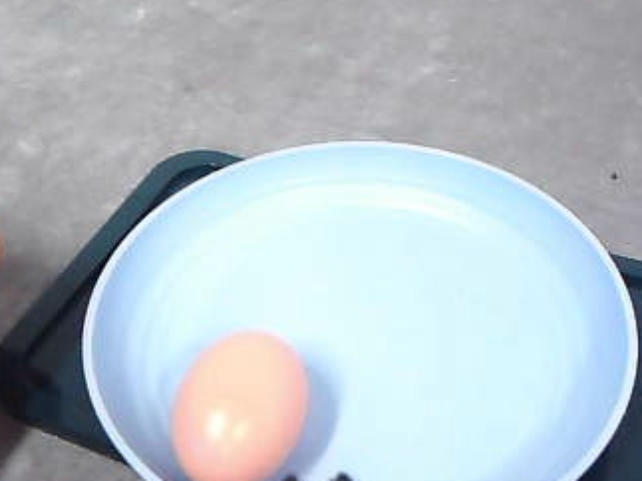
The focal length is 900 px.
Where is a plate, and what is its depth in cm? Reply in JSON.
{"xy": [458, 319], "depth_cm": 35.5}
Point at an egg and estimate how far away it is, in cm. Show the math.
Location: (241, 406)
Opposite edges: (177, 390), (300, 431)
Apparent span = √((300 − 177)² + (431 − 390)²) = 130 px
Actual span ≈ 4.3 cm
Distance from the camera = focal length × actual span ÷ apparent span = 900 × 4.3 ÷ 130 = 29.8 cm
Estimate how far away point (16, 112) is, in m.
0.481
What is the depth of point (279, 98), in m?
0.481
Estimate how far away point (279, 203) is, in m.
0.392
